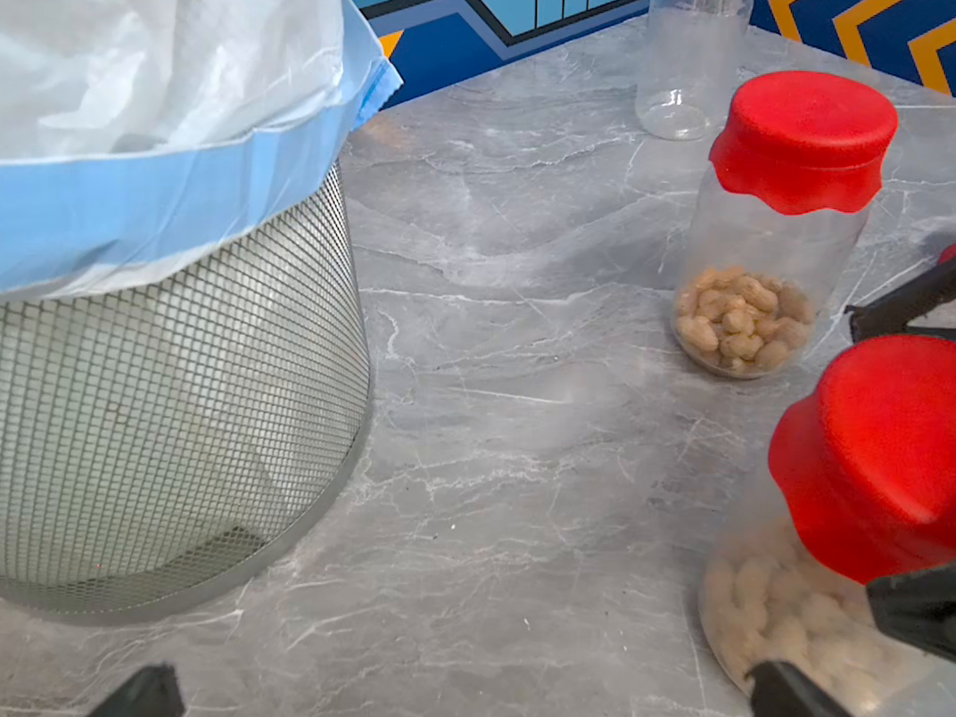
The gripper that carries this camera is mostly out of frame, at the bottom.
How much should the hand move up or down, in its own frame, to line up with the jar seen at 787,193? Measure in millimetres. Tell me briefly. Shift 31 millimetres up.
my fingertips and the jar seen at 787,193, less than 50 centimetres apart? Yep.
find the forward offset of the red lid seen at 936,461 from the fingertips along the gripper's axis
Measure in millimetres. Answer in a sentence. Only counting the approach direction, the red lid seen at 936,461 is forward of the fingertip plane by 59 millimetres.
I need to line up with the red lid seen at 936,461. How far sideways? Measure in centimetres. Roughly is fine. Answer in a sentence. The side offset from the fingertips to the red lid seen at 936,461 works out to 12 centimetres right.
